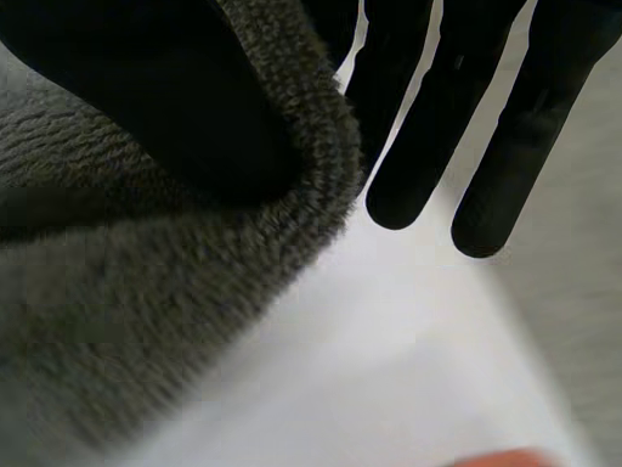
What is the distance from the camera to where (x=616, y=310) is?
0.529m

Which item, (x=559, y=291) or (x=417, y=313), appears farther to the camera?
(x=559, y=291)

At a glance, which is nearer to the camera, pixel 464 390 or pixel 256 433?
pixel 256 433

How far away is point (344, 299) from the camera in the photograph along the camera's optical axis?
0.373m

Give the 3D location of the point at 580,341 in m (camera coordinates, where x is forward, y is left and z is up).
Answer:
(0.558, -0.325, -0.130)

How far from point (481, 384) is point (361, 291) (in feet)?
0.560

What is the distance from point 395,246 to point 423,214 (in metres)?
0.103

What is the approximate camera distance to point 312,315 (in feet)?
1.119

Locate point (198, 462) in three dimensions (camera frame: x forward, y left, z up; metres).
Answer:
(0.237, 0.056, -0.114)

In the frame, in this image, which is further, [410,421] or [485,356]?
[485,356]

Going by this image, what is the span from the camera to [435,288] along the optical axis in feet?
1.583

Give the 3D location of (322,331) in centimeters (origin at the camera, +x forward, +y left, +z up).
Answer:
(34.0, -0.9, -7.0)

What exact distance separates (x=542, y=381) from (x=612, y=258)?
16.7 cm

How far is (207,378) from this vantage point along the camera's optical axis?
0.861 ft

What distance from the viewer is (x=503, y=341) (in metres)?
0.539

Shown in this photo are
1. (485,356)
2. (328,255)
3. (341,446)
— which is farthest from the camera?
(485,356)

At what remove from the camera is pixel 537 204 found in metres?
0.564

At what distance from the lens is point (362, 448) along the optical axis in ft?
1.023

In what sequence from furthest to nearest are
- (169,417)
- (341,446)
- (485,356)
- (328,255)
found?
(485,356) > (328,255) > (341,446) > (169,417)

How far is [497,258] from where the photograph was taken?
60.5cm

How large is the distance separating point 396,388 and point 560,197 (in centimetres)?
33.4

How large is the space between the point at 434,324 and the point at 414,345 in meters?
0.050

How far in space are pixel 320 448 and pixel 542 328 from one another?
409 millimetres
